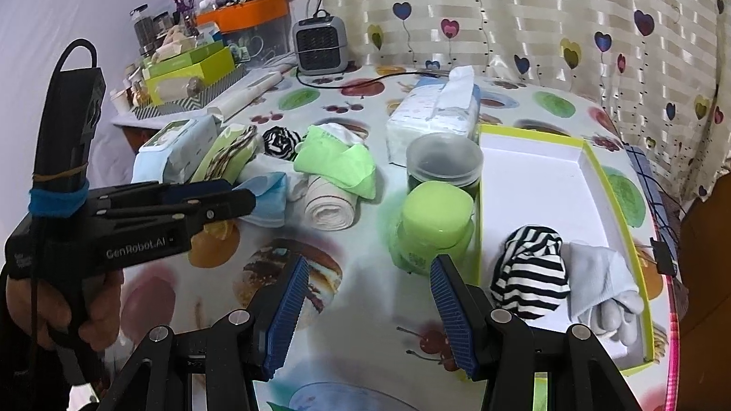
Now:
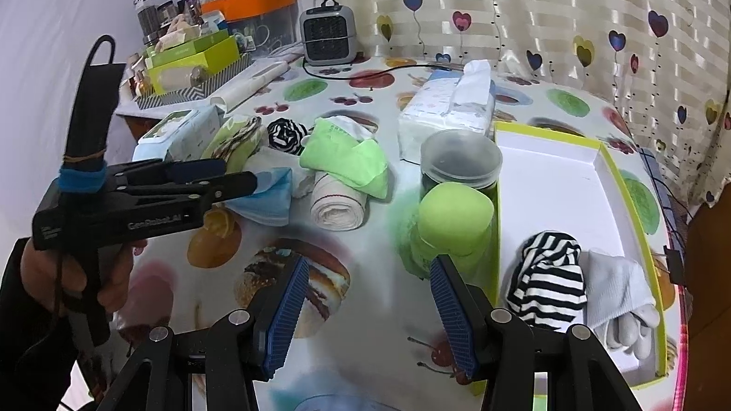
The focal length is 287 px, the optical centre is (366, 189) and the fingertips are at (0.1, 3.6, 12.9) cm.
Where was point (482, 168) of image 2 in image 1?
[464, 167]
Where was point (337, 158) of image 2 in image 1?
[328, 162]
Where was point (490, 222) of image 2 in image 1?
[471, 218]
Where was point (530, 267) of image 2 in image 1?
[511, 258]
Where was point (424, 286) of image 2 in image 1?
[412, 281]
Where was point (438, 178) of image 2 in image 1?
[422, 178]
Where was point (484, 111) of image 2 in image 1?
[467, 115]
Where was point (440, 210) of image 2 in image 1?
[424, 207]
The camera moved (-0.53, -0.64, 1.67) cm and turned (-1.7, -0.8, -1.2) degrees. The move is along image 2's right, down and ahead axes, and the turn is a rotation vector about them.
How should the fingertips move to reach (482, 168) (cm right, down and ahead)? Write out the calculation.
In image 1: (464, 167)
Lens distortion: too large to triangulate
Depth by eye ≈ 20.8 cm
Right of the camera ≈ 9.0 cm
Down from the camera ≈ -1.6 cm
From the fingertips = (right, down, depth) - fingertips = (9.0, -1.6, 20.8) - (0.1, 3.6, 12.9) = (8.9, -5.2, 7.9) cm
Between the fingers? no
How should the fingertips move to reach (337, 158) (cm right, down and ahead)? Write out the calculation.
In image 1: (328, 162)
Lens distortion: small
Corrected for the turn = (328, 162) rotated by (1.7, 0.8, 1.2) degrees = (333, 153)
Parallax in y = 153 - 158 = -5 px, too small to triangulate
Depth by eye ≈ 24.4 cm
Right of the camera = (x - centre x) × depth / focal length = (337 - 366) × 24.4 / 287 = -2.5 cm
Down from the camera = (y - centre y) × depth / focal length = (158 - 189) × 24.4 / 287 = -2.6 cm
From the fingertips = (right, down, depth) - fingertips = (-2.5, -2.6, 24.4) - (0.1, 3.6, 12.9) = (-2.6, -6.2, 11.5) cm
Between the fingers? no
